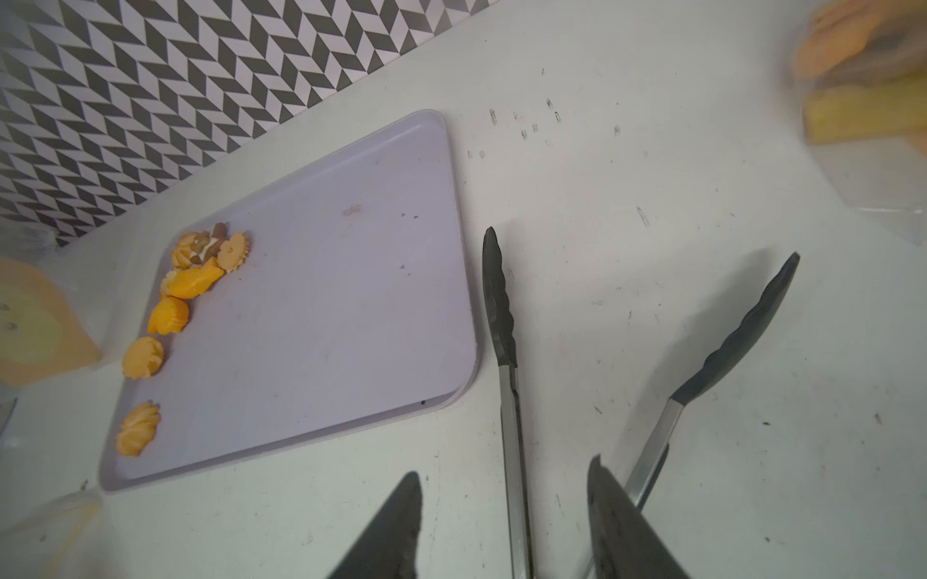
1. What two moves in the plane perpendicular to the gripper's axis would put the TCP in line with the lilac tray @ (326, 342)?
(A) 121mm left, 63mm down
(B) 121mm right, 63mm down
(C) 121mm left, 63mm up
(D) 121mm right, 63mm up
A
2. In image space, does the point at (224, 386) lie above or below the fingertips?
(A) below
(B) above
B
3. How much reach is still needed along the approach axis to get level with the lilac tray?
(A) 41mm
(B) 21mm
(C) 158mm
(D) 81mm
C
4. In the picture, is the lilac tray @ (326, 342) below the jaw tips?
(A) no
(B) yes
A
